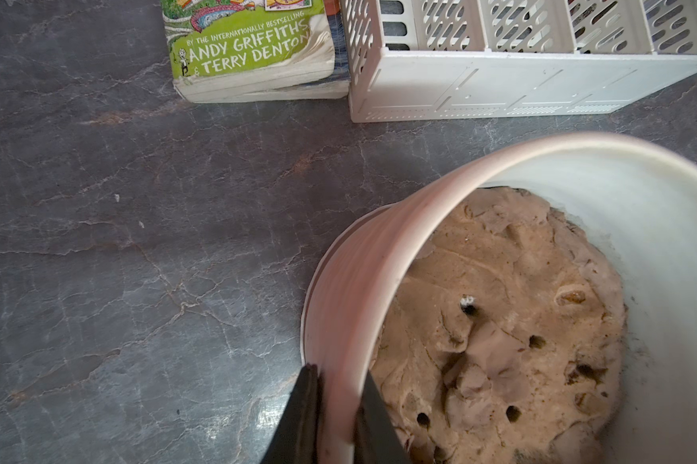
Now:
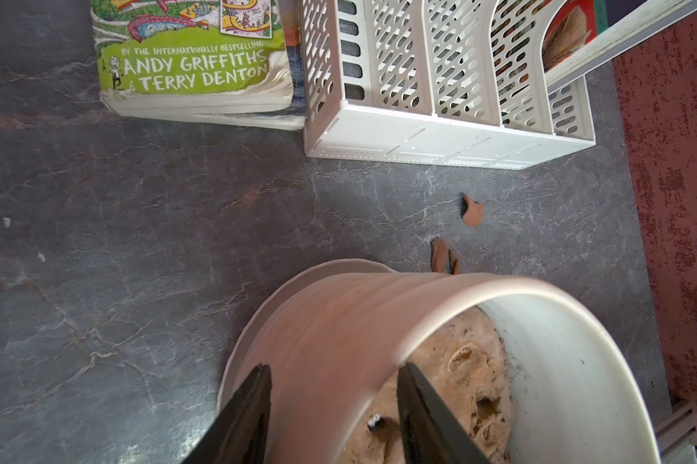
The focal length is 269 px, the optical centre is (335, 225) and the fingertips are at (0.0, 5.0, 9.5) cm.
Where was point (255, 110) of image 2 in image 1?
[301, 81]
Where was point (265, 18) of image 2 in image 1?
out of view
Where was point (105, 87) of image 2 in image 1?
[177, 76]
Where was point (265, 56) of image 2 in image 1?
[306, 23]
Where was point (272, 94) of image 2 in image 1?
[314, 60]
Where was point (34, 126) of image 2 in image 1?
[130, 120]
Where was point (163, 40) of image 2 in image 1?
[218, 27]
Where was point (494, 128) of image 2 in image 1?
[566, 56]
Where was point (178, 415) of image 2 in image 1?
[251, 361]
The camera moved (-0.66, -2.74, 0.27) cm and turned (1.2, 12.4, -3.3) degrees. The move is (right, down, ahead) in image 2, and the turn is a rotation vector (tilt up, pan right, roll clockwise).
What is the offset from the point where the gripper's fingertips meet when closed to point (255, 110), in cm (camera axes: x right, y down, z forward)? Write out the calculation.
Match in image 1: (301, 81)
Lens distortion: small
Without the rotation = (301, 81) rotated by (-1.2, -12.4, 3.3) degrees = (249, 78)
Parallax in y = 78 - 110 = -32 px
Pixels from centre = 78 - 225 = -147 px
Depth = (focal length · move down - pixels from centre · move ahead) / parallax = (269 · (-2.74) - (-147) · 0.27) / (-32) = (-737.06 - (-39.69)) / (-32) = -697.37 / (-32) = 21.8 cm
Right of the camera ≈ -6.5 cm
Down from the camera ≈ -8.8 cm
From the fingertips = (right, down, depth) - fingertips = (-6.5, -8.8, 21.8) - (0.0, 5.0, 9.5) = (-6.5, -13.8, 12.3) cm
Between the fingers? no
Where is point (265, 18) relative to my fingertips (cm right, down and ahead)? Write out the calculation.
Match in image 1: out of view, so can't triangulate
Estimated depth ≈ 21.2 cm
Right of the camera ≈ -5.5 cm
Down from the camera ≈ -15.4 cm
From the fingertips = (right, down, depth) - fingertips = (-5.5, -15.4, 21.2) - (0.0, 5.0, 9.5) = (-5.5, -20.4, 11.7) cm
Between the fingers? no
